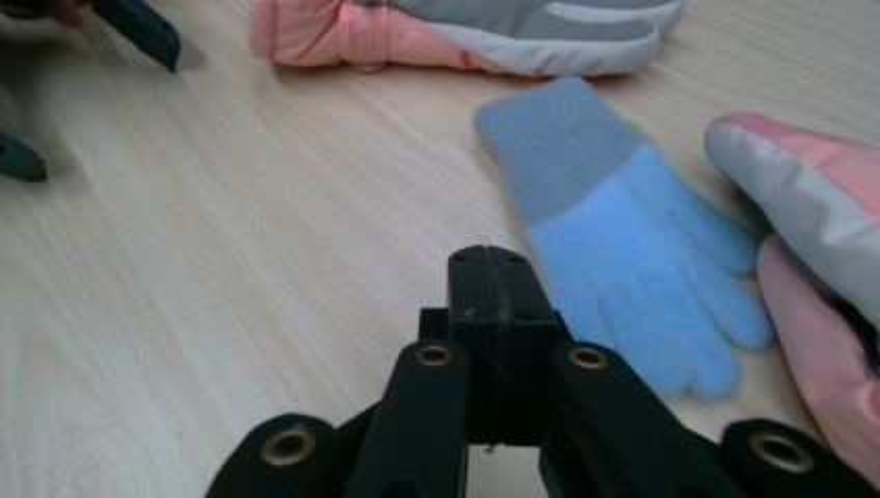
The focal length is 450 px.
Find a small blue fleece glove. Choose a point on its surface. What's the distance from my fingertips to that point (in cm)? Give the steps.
Where the fingertips would meet: pixel (474, 283), depth ≈ 11.2 cm
Small blue fleece glove: pixel (642, 254), depth ≈ 15.3 cm
Forward = object depth - fingertip depth = 15.3 - 11.2 = 4.1 cm
Right of the fingertips ≈ 6.0 cm
Down from the fingertips ≈ -0.7 cm
Distance = sqrt(forward^2 + right^2 + down^2) = sqrt(4.1^2 + 6.0^2 + (-0.7)^2) = 7.3 cm
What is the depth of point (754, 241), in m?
0.16
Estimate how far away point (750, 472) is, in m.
0.05
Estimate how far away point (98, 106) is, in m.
0.22
